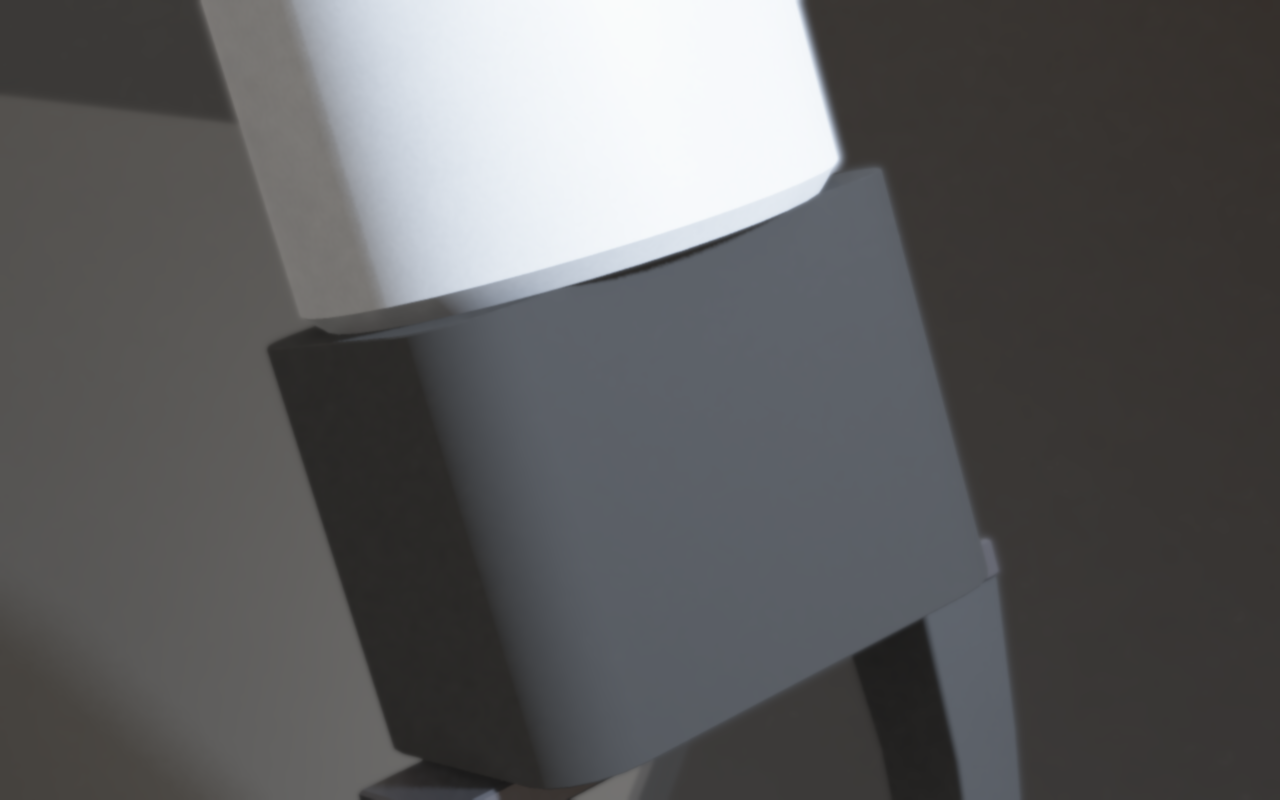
- I'd like the distance from the camera to the spot at pixel (861, 766). (in m) Answer in JSON.
- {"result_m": 1.801}
- How far from the spot at pixel (973, 797) is the spot at pixel (983, 781) in m? Answer in JSON.
- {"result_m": 0.003}
- i need the depth for the spot at pixel (983, 781)
(in m) Answer in JSON.
- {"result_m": 0.310}
- How far is the spot at pixel (1031, 793) from me, looking through this camera in m? Answer in JSON.
- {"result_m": 1.772}
- Check which of the spot at pixel (973, 797) and the spot at pixel (740, 677) is farther from the camera. Answer in JSON.
- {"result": "spot at pixel (973, 797)"}
- How far does the spot at pixel (635, 393) lie from the point of view of this shot in m? Answer in JSON.
- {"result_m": 0.254}
- From where this photo was taken, how far away is the spot at pixel (463, 549) in m? Answer in JSON.
- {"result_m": 0.251}
